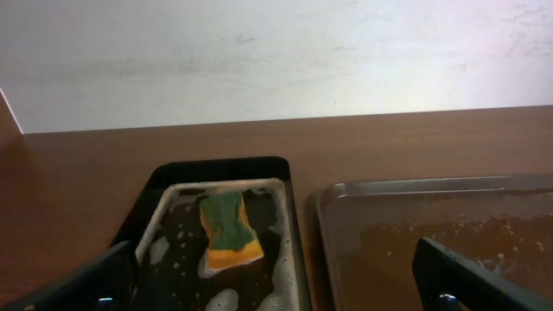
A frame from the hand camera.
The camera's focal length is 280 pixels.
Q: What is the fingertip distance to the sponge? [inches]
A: 8.7 in.
